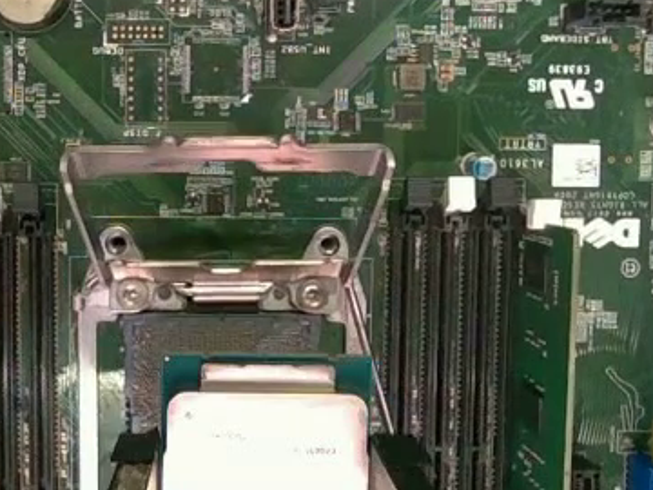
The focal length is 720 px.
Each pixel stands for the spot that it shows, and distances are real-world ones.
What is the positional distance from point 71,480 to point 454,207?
124 millimetres

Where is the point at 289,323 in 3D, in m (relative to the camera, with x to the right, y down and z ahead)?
(-0.010, 0.021, 0.192)

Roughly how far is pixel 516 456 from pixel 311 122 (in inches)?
4.04

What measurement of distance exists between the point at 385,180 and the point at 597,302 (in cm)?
6.8

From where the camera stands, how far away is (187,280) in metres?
0.184

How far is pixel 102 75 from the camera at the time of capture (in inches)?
7.09

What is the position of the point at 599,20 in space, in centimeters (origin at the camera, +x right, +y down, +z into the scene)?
(7.1, -5.9, 19.3)

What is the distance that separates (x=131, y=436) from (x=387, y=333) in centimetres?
8.1

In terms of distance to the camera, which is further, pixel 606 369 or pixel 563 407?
pixel 606 369

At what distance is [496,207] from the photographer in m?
0.183

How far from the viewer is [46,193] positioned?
0.180m

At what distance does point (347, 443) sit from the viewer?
148 mm

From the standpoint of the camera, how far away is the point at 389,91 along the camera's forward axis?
193 mm

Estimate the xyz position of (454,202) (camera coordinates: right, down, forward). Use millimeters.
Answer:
(30, -11, 179)

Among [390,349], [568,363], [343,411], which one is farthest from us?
[390,349]

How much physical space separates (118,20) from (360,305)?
0.099 meters

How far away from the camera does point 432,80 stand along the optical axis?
194mm

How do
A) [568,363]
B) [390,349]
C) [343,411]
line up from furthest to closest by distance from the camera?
[390,349] > [568,363] > [343,411]

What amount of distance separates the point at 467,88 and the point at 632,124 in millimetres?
47

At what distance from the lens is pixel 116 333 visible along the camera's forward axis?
0.613 ft

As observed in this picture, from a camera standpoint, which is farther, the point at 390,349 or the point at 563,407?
the point at 390,349

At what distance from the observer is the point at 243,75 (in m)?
0.186

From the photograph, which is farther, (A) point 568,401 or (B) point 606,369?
(B) point 606,369
